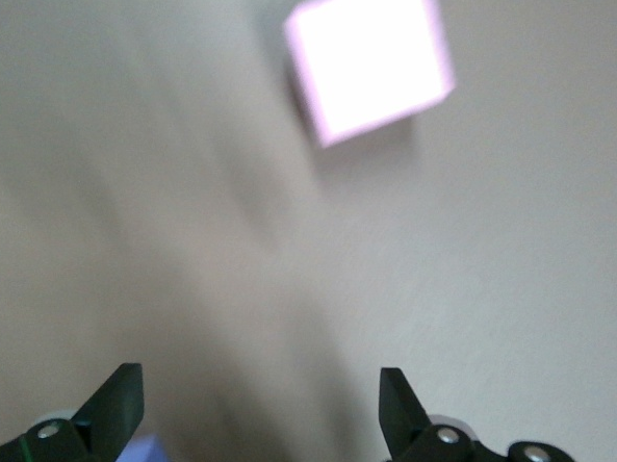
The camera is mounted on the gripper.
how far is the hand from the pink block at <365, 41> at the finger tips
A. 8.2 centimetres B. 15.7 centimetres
B. 15.7 centimetres
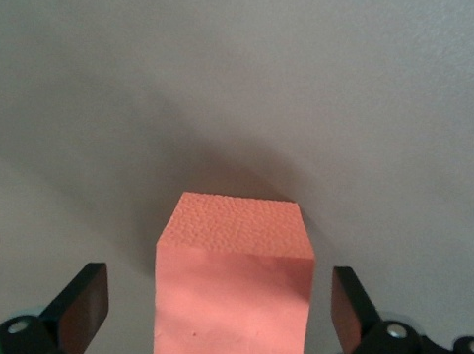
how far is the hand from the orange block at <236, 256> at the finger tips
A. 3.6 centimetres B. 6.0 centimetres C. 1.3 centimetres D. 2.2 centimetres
A. 3.6 centimetres
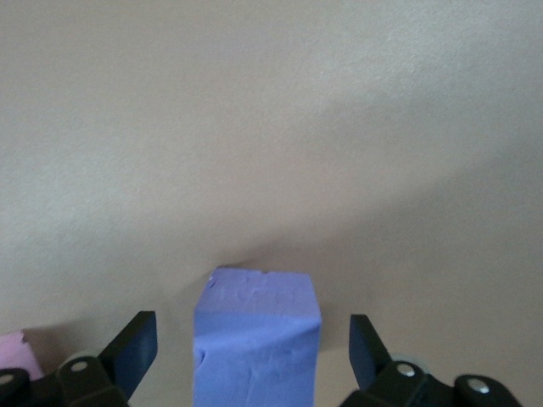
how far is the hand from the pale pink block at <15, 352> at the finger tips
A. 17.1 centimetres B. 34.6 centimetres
A. 17.1 centimetres
